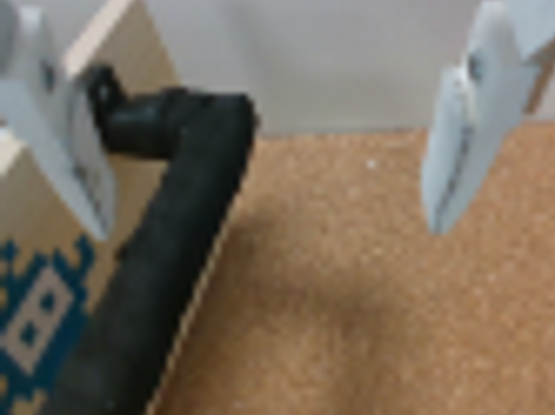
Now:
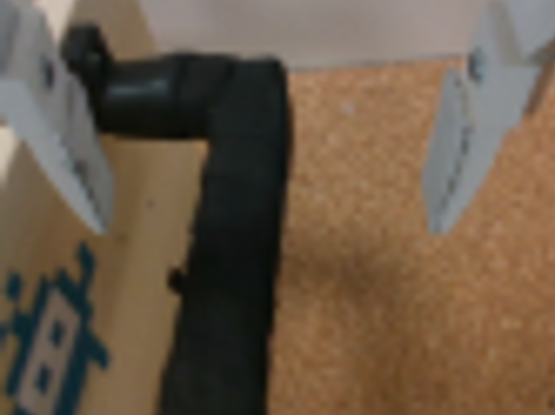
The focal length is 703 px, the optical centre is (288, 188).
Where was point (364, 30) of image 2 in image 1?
[393, 96]
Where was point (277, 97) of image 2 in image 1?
[238, 123]
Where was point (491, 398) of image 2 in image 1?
out of view
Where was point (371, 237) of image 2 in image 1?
[370, 278]
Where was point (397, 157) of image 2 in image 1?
[409, 209]
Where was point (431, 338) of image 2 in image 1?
[406, 370]
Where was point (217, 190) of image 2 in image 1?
[168, 188]
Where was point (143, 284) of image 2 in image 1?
hidden
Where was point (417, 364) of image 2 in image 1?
[389, 393]
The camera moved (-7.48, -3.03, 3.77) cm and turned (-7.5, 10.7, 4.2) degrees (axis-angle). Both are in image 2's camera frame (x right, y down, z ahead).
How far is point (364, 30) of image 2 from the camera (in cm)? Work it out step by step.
Match in image 1: (393, 96)
Lens distortion: small
With the camera's turn undone = (393, 96) rotated by (7.5, -10.7, -4.2) degrees = (251, -1)
Parallax in x = 251 − 364 = -113 px
Pixels from centre = 251 − 288 = -37 px
Depth = (focal length × move right − pixels from centre × move ahead) ÷ parallax = (703 × (-7.48) − (-37) × 3.77) ÷ (-113) = (-5258.44 − (-139.49)) ÷ (-113) = -5118.95 ÷ (-113) = 45.3 cm
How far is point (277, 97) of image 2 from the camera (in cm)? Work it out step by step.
Match in image 1: (238, 123)
Lens distortion: small
With the camera's turn undone = (238, 123) rotated by (7.5, -10.7, -4.2) degrees = (92, 34)
Parallax in x = 92 − 277 = -185 px
Pixels from centre = 92 − 288 = -196 px
Depth = (focal length × move right − pixels from centre × move ahead) ÷ parallax = (703 × (-7.48) − (-196) × 3.77) ÷ (-185) = (-5258.44 − (-738.92)) ÷ (-185) = -4519.52 ÷ (-185) = 24.4 cm
